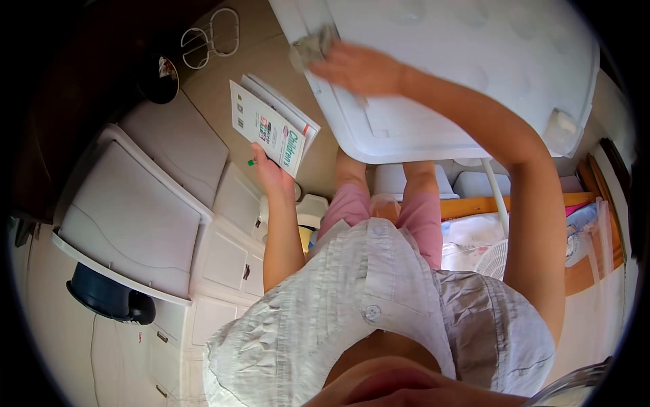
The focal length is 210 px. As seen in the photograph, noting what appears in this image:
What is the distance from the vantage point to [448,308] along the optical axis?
0.145 metres

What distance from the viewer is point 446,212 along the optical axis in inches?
33.67

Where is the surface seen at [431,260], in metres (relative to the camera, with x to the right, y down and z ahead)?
(0.261, 0.124, 0.465)

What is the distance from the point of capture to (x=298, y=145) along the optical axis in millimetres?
338

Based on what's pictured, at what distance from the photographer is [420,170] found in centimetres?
58.2

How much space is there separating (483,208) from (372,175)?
0.648 metres

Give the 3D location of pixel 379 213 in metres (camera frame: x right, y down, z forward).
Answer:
(0.224, 0.008, 0.884)

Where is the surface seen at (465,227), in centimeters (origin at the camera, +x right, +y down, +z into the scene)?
(61.8, 7.2, 77.8)

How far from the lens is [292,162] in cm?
38.4

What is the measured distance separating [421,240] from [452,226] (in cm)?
42.4

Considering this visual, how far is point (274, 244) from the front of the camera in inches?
16.30

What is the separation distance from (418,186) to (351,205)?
8.00 inches

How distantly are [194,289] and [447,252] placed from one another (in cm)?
127.5

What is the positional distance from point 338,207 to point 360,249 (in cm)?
38.6

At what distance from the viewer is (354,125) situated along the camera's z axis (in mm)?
424

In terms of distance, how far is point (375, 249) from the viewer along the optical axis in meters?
0.186

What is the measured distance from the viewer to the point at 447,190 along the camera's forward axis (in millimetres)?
926

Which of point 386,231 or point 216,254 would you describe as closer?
point 386,231

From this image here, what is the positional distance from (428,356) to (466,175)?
4.059 ft
